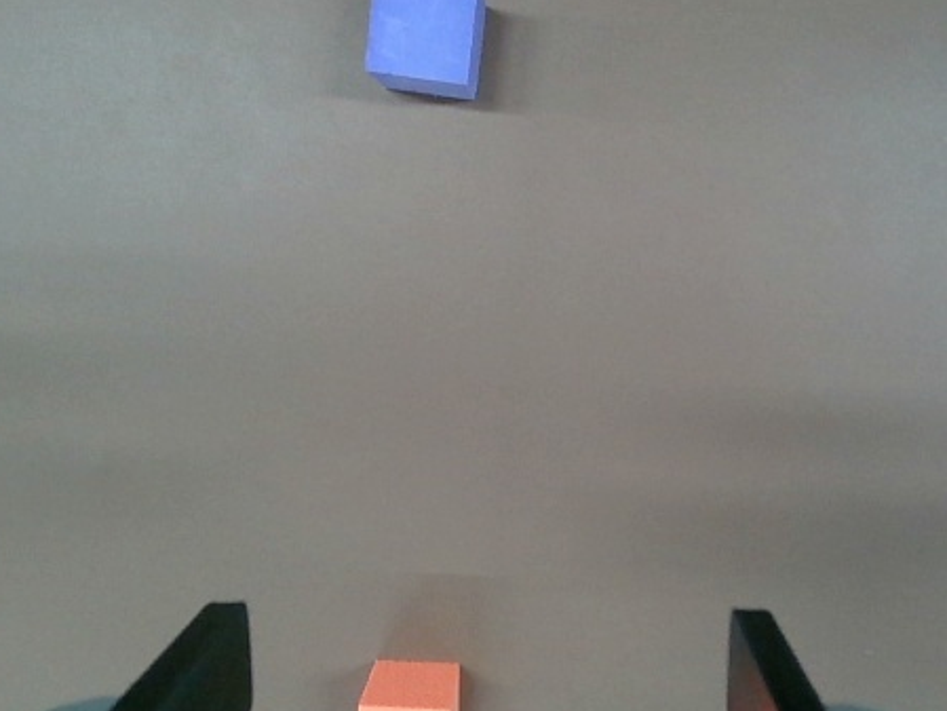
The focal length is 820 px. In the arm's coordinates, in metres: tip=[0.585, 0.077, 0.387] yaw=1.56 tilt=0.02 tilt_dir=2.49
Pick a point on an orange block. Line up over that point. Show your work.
Orange block: pixel (408, 703)
Going straight down, the gripper lands at: (524, 358)
Gap right in the image ≈ -0.080 m
Gap up in the image ≈ -0.221 m
Image right, in the arm's axes = (cos(yaw), sin(yaw)) = (cos(1.56), sin(1.56)) = (0.011, 1.000)
Image up, in the arm's axes = (-sin(yaw), cos(yaw)) = (-1.000, 0.011)
Move = gap right · image right + gap up · image up = -0.080 · (0.011, 1.000) + (-0.221) · (-1.000, 0.011) = (0.220, -0.082) m
Goal = tip + move = (0.585, 0.077) + (0.220, -0.082) = (0.805, -0.005) m
Distance to move = √(0.220² + (-0.082)²) = 0.235 m
Lined up before the move (within 0.02 m)? 0.235 ≥ 0.02, so no
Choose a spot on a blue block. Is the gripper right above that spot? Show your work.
Blue block: pixel (427, 24)
Going straight down, the gripper lands at: (524, 358)
Gap right in the image ≈ -0.050 m
Gap up in the image ≈ 0.202 m
Image right, in the arm's axes = (cos(yaw), sin(yaw)) = (cos(1.56), sin(1.56)) = (0.011, 1.000)
Image up, in the arm's axes = (-sin(yaw), cos(yaw)) = (-1.000, 0.011)
Move = gap right · image right + gap up · image up = -0.050 · (0.011, 1.000) + 0.202 · (-1.000, 0.011) = (-0.203, -0.048) m
Goal = tip + move = (0.585, 0.077) + (-0.203, -0.048) = (0.382, 0.029) m
Distance to move = √((-0.203)² + (-0.048)²) = 0.209 m
Lined up (within 0.02 m)? 0.209 ≥ 0.02, so no
